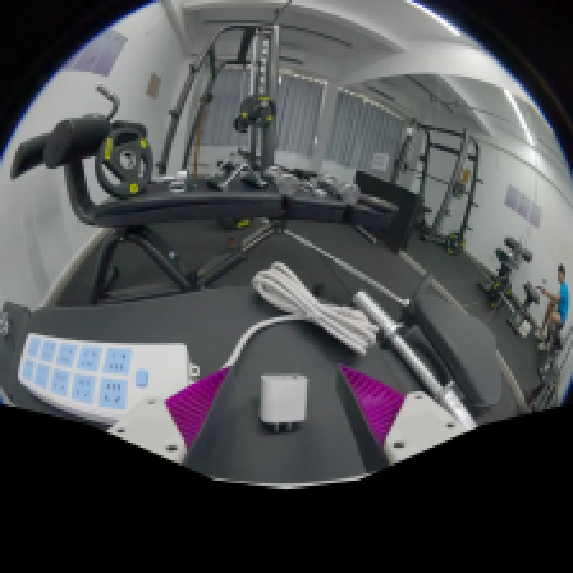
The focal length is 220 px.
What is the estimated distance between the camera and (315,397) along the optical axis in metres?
0.233

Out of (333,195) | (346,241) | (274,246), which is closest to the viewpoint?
(333,195)

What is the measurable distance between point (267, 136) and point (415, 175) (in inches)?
175.95

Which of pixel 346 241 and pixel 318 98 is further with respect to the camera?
pixel 318 98

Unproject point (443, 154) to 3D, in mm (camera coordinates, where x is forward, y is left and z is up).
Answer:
(3170, -3324, 2772)

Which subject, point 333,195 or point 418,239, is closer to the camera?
point 333,195

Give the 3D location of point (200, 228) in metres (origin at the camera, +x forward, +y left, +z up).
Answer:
(1.843, 0.763, 0.504)

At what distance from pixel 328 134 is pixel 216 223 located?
3349 millimetres

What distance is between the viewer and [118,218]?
1.656ft

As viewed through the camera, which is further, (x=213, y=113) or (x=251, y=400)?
(x=213, y=113)

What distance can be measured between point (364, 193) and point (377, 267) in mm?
1331

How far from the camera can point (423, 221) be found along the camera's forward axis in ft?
11.689

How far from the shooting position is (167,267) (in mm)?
785

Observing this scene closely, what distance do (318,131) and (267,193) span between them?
4.085m

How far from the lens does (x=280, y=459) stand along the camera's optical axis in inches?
6.47

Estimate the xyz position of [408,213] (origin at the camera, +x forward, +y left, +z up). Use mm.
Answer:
(1975, -1245, 741)

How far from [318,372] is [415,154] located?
5283 mm

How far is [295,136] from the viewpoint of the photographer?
145.37 inches

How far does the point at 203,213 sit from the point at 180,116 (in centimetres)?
165.0

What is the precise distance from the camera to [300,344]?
0.298 m

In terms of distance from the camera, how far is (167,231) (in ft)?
5.641

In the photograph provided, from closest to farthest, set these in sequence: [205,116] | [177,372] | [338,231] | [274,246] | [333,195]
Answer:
[177,372]
[333,195]
[274,246]
[338,231]
[205,116]

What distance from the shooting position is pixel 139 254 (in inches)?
54.15
